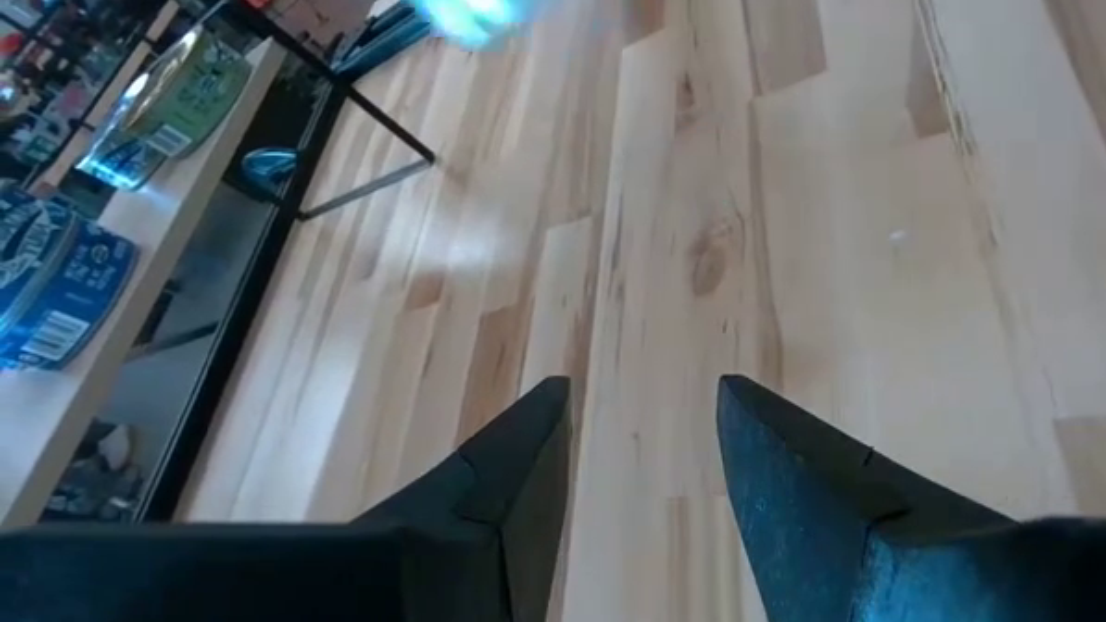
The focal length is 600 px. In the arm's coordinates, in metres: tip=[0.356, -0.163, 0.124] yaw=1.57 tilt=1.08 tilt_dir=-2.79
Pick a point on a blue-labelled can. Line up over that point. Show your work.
Blue-labelled can: pixel (67, 261)
Going straight down, the gripper lands at: (848, 551)
Error right in the picture ~ -0.314 m
Error up in the picture ~ 0.149 m
Picture right, in the arm's axes = (cos(yaw), sin(yaw)) = (cos(1.57), sin(1.57)) = (0.001, 1.000)
Picture up, in the arm's axes = (-sin(yaw), cos(yaw)) = (-1.000, 0.001)
Move = error right * picture right + error up * picture up = -0.314 * (0.001, 1.000) + 0.149 * (-1.000, 0.001) = (-0.149, -0.314) m
Target = tip + move = (0.356, -0.163) + (-0.149, -0.314) = (0.207, -0.477) m
Length of the move = sqrt((-0.149)**2 + (-0.314)**2) = 0.348 m
Already lined up (within 0.02 m)? 0.348 >= 0.02, so no
